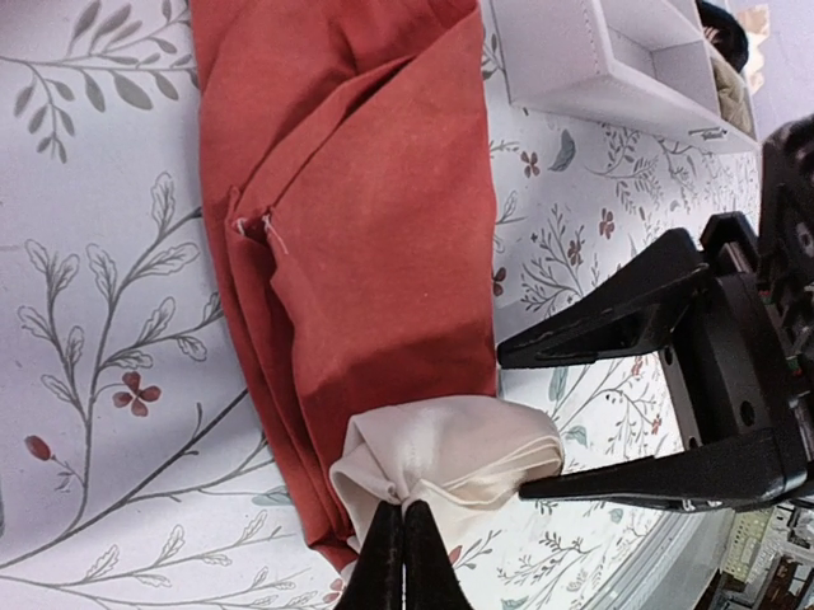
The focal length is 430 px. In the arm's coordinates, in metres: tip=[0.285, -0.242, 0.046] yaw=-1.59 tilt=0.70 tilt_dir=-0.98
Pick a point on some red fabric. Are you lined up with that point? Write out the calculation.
Red fabric: at (346, 177)
Going straight down, the gripper lands at: (341, 468)
Gap right in the image ≈ 0.001 m
Gap up in the image ≈ 0.083 m
Image right, in the arm's axes = (cos(yaw), sin(yaw)) = (cos(-1.59), sin(-1.59)) = (-0.019, -1.000)
Image up, in the arm's axes = (-sin(yaw), cos(yaw)) = (1.000, -0.019)
Move = gap right · image right + gap up · image up = 0.001 · (-0.019, -1.000) + 0.083 · (1.000, -0.019) = (0.083, -0.003) m
New position = tip + move = (0.285, -0.242) + (0.083, -0.003) = (0.368, -0.245) m
Distance to move = √(0.083² + (-0.003)²) = 0.083 m
Lined up (within 0.02 m)? 0.083 ≥ 0.02, so no
